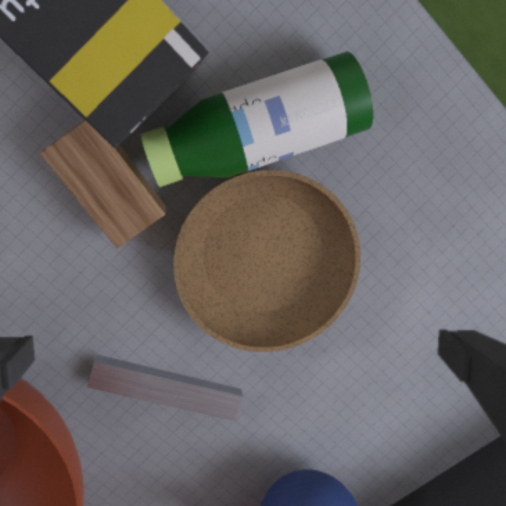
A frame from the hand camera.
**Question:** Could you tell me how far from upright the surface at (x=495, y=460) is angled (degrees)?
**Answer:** 0°.

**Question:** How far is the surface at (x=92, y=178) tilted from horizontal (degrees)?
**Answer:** 0°.

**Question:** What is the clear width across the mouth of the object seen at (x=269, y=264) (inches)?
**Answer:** 4 inches.

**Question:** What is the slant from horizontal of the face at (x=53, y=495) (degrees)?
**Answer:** 46°.

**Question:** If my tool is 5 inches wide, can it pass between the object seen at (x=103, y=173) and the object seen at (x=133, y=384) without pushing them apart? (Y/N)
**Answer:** N.

